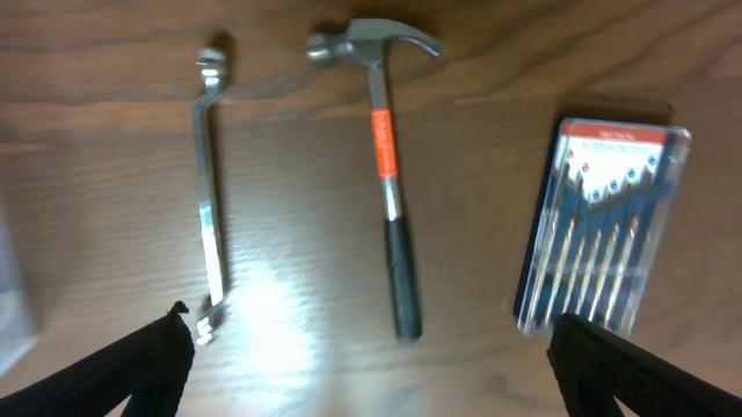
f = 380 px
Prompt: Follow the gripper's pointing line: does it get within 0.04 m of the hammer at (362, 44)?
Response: No

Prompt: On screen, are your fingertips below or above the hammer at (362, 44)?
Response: Below

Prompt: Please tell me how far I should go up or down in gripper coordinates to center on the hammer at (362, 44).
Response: Up: 67 mm

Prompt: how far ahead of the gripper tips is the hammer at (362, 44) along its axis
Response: Around 137 mm

